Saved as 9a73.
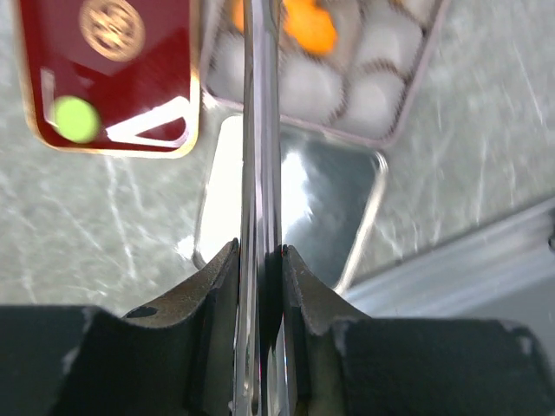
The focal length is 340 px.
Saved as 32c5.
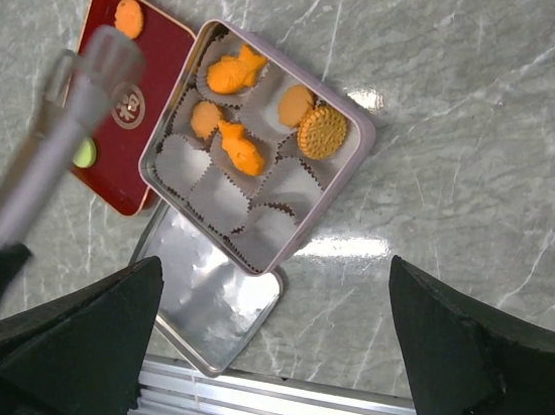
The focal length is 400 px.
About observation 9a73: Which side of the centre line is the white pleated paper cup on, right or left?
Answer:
right
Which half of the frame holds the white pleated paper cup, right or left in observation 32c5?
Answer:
left
